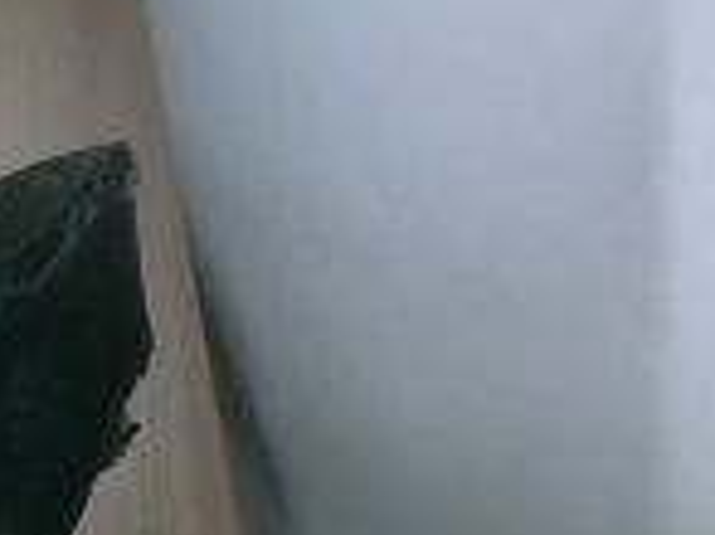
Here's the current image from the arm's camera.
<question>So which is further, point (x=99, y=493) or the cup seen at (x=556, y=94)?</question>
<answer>point (x=99, y=493)</answer>
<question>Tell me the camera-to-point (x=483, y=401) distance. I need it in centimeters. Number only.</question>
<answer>8.6</answer>
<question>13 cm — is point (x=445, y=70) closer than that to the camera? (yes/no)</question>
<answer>yes</answer>
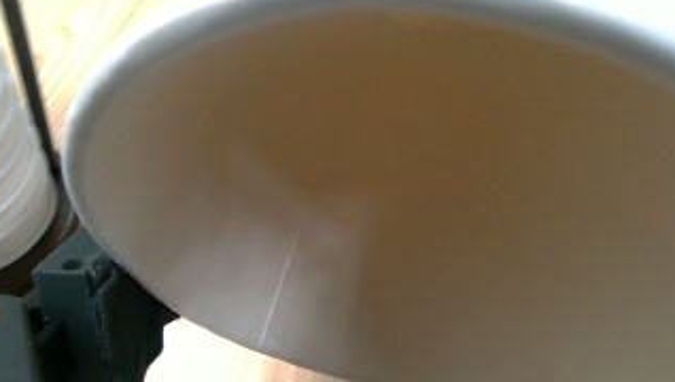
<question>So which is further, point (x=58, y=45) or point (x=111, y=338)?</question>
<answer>point (x=58, y=45)</answer>
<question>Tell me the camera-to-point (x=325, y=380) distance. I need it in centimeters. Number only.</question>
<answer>20.4</answer>
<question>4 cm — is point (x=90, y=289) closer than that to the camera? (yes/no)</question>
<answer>no</answer>
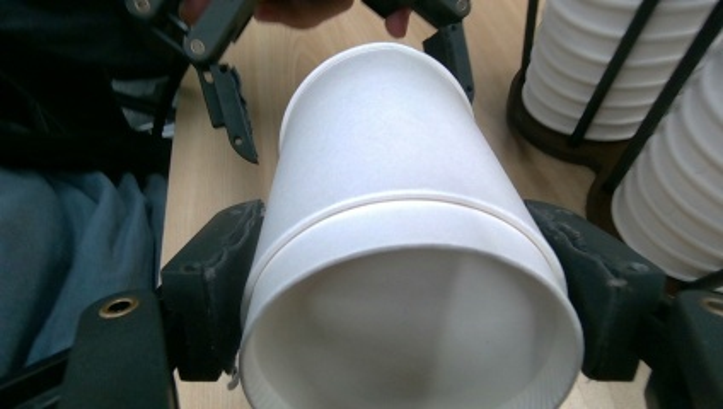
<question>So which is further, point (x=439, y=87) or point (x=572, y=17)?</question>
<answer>point (x=572, y=17)</answer>
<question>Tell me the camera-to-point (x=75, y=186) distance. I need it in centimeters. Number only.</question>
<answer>29.4</answer>
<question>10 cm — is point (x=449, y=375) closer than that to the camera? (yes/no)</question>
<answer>yes</answer>
